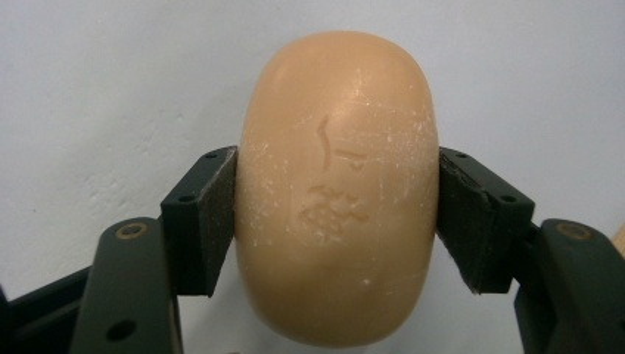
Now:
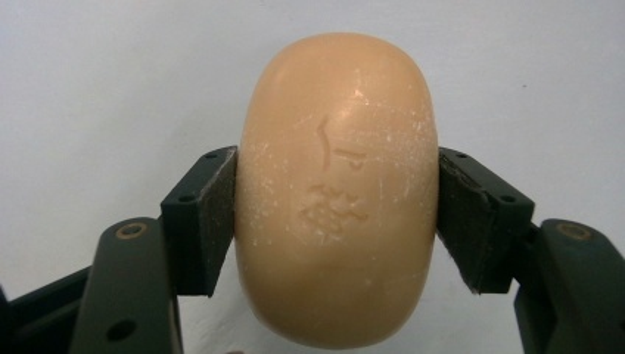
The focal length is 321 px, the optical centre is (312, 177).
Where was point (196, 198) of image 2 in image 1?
on the gripper
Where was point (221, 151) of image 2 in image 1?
on the gripper
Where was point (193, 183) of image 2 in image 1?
on the gripper
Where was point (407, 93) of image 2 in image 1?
moved
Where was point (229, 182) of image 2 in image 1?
on the gripper
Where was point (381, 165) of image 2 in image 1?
moved
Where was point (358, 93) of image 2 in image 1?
moved
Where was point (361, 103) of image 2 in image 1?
moved
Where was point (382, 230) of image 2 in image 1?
moved
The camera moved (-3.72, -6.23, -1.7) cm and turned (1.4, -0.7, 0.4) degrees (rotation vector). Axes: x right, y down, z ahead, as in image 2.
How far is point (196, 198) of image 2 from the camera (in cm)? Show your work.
Match in image 1: it moves with the camera, so can't triangulate
Depth: about 7.3 cm
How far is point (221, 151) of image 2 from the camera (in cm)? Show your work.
Match in image 1: it moves with the camera, so can't triangulate
Depth: about 10.0 cm
